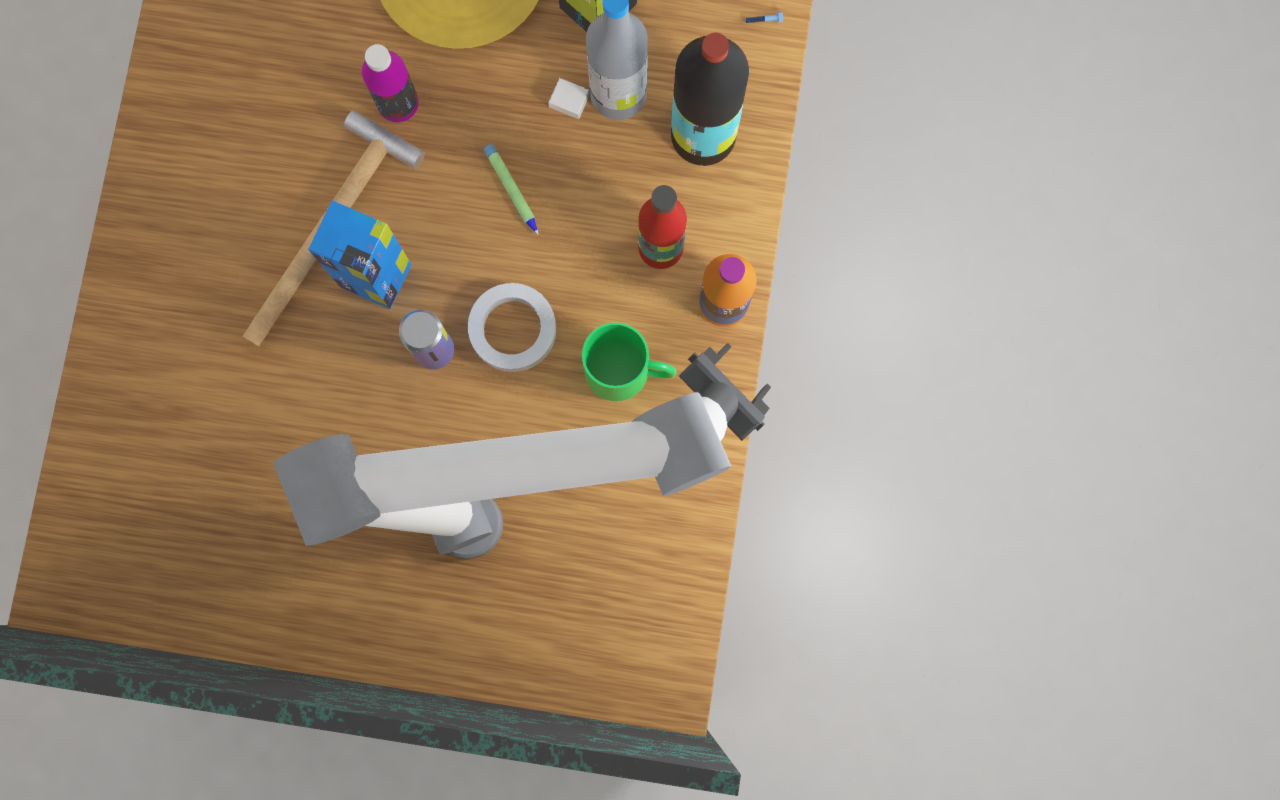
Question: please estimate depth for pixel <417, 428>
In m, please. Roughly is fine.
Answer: Around 2.0 metres

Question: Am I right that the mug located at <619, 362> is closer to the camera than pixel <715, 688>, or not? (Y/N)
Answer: Y

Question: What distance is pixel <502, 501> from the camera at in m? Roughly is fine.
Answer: Around 2.0 metres

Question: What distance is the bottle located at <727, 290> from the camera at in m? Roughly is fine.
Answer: Around 1.8 metres

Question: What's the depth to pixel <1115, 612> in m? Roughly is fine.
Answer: Around 2.6 metres

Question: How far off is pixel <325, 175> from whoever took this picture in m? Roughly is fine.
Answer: Around 2.0 metres

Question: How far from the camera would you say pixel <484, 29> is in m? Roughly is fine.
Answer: Around 2.0 metres

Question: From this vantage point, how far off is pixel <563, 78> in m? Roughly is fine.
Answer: Around 2.0 metres

